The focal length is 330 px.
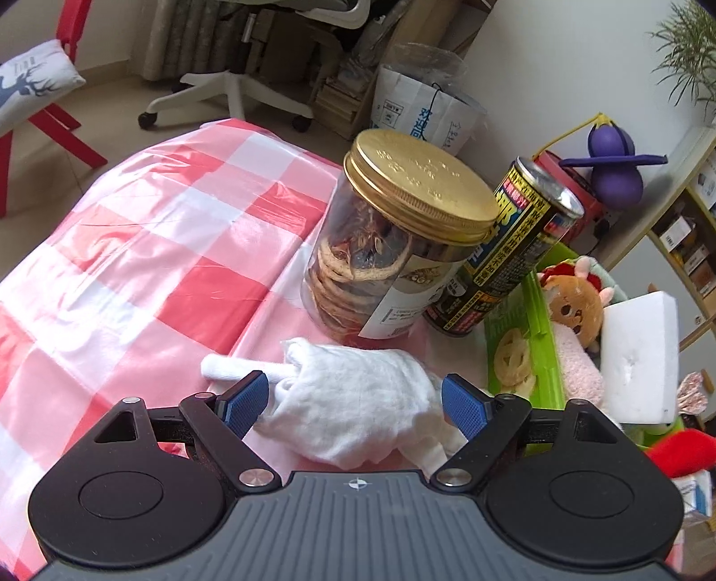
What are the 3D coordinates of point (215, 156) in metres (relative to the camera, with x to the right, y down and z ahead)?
(-0.129, -0.134, 0.267)

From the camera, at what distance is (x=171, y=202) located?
21.8 centimetres

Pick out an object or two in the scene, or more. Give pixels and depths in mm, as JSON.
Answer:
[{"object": "white glove", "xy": [358, 402], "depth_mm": 132}, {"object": "tall can", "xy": [505, 250], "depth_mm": 180}, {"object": "gold-lidded jar", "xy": [394, 250], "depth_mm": 148}]

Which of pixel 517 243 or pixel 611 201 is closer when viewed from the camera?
pixel 517 243

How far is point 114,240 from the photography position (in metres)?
0.181

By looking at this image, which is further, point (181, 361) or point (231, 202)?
point (231, 202)

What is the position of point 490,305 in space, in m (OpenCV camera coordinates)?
(0.090, 0.002, 0.215)

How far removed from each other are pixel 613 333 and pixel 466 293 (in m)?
0.139

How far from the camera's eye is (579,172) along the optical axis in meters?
0.774

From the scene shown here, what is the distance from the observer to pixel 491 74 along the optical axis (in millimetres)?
896

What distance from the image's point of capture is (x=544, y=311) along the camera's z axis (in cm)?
18.6

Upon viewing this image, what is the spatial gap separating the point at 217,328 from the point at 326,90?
1.137 meters

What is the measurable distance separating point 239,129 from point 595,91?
3.520 feet

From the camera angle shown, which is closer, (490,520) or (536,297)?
(490,520)

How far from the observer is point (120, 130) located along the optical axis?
0.702m

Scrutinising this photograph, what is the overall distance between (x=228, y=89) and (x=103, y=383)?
3.226ft

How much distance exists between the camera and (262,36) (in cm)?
100.4

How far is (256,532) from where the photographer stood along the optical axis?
0.045 meters
